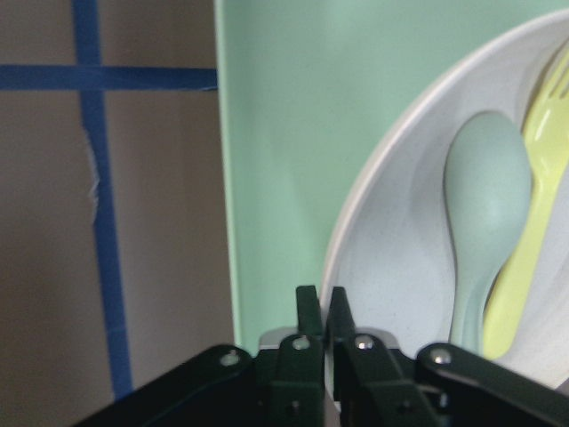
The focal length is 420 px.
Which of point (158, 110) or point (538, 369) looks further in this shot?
point (538, 369)

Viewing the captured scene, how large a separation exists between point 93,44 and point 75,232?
0.082m

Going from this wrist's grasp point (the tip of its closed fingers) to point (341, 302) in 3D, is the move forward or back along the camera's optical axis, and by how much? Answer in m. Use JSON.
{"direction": "back", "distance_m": 0.019}

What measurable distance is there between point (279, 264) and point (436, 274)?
8.7 cm

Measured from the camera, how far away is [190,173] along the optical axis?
203 millimetres

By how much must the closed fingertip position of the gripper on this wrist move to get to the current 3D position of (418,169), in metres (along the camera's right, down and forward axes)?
(0.038, -0.055, 0.002)

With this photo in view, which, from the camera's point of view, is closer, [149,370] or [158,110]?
[158,110]

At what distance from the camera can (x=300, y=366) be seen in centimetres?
10.1

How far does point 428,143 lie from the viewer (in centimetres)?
15.7

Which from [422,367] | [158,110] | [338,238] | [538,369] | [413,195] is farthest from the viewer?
[538,369]

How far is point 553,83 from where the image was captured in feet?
0.531

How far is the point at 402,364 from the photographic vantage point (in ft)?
0.342

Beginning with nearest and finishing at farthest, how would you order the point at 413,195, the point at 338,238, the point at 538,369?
1. the point at 338,238
2. the point at 413,195
3. the point at 538,369

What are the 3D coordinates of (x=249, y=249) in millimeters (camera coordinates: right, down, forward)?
(-23, 20, 224)

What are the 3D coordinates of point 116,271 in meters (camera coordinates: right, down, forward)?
(-0.084, 0.029, 0.200)

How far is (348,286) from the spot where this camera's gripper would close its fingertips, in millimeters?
17

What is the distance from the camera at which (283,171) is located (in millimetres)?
221

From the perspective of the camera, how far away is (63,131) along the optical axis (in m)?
0.176

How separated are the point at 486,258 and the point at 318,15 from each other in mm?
141

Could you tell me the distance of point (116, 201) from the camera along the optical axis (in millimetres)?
192

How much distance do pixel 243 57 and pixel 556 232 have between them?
17.0cm

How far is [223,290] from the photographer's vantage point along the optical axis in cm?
22.5

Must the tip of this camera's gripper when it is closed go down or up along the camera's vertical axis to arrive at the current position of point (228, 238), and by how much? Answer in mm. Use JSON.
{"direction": "up", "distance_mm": 25}

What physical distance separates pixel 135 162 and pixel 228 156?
0.043 meters

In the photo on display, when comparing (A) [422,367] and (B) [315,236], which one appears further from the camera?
(B) [315,236]

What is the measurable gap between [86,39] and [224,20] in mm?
60

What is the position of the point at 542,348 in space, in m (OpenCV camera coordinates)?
(0.127, 0.069, 0.210)
